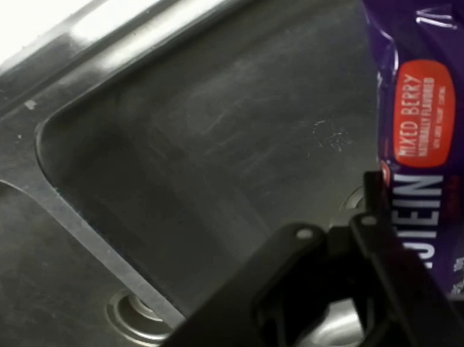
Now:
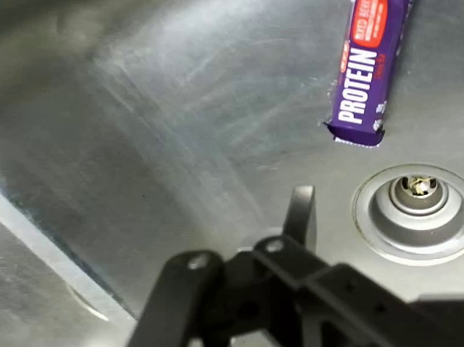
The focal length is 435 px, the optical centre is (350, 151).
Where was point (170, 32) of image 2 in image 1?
[194, 98]
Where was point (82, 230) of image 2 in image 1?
[141, 248]
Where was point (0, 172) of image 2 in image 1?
[86, 209]
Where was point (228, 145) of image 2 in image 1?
[240, 178]
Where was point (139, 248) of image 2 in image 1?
[181, 261]
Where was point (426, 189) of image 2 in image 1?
hidden
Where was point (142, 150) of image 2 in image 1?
[176, 188]
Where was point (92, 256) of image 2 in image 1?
[150, 267]
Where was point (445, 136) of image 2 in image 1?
hidden
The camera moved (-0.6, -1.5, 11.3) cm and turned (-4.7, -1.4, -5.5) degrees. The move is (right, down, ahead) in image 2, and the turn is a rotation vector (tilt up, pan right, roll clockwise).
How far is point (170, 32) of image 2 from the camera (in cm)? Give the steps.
Match in image 1: (194, 98)
Lens distortion: small
Corrected for the turn = (194, 98) rotated by (4.7, 1.4, 5.5) degrees = (211, 48)
Parallax in x = 211 - 170 = 41 px
Pixels from centre = 211 - 350 = -139 px
Depth = (focal length * move right - pixels from centre * move ahead) / parallax = (435 * (-0.6) - (-139) * 11.3) / 41 = (-261 - (-1570.7)) / 41 = 1309.7 / 41 = 31.9 cm
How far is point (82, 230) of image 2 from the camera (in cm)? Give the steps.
Match in image 1: (141, 248)
Lens distortion: small
Corrected for the turn = (141, 248) rotated by (4.7, 1.4, 5.5) degrees = (150, 191)
Parallax in x = 150 - 82 = 68 px
Pixels from centre = 150 - 350 = -200 px
Depth = (focal length * move right - pixels from centre * move ahead) / parallax = (435 * (-0.6) - (-200) * 11.3) / 68 = (-261 - (-2260)) / 68 = 1999 / 68 = 29.4 cm
